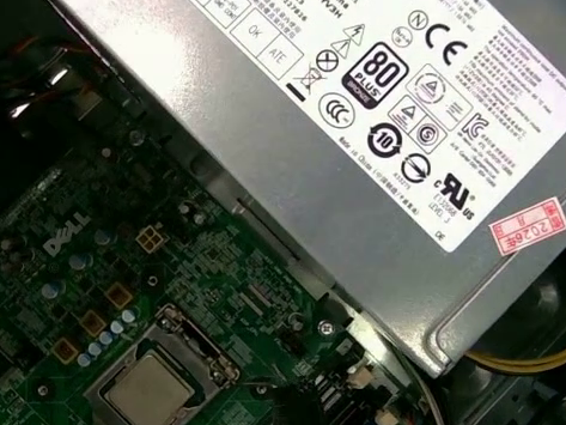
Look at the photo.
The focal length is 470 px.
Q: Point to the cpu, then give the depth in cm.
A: column 146, row 390, 22.3 centimeters
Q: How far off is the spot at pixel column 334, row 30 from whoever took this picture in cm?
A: 9.5 centimeters
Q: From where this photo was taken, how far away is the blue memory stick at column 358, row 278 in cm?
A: No blue memory stick in view
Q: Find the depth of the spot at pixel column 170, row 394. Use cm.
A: 22.4 centimeters
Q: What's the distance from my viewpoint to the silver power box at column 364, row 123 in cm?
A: 9.5 centimeters
